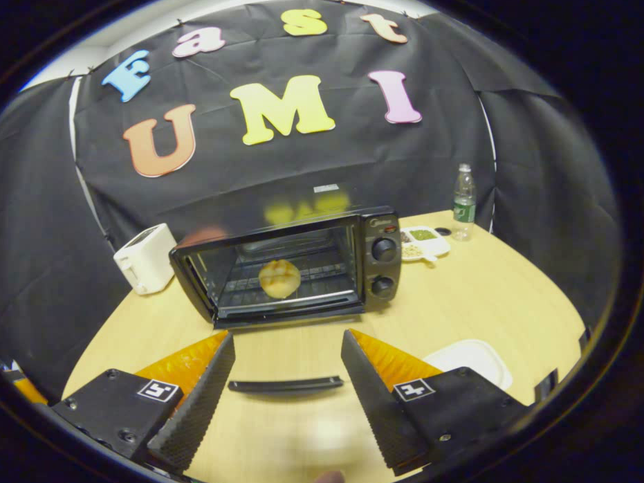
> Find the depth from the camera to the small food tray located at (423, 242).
531 mm.
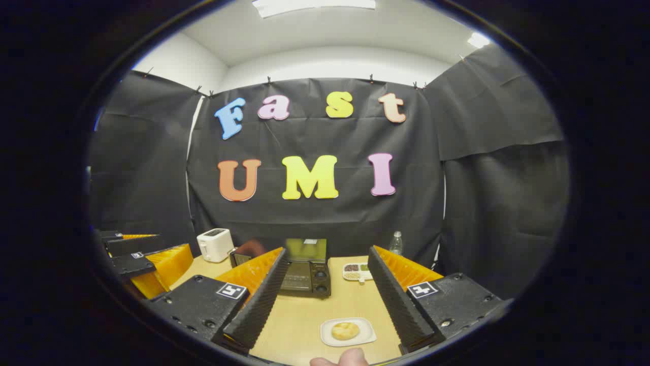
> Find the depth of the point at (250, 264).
105 mm.
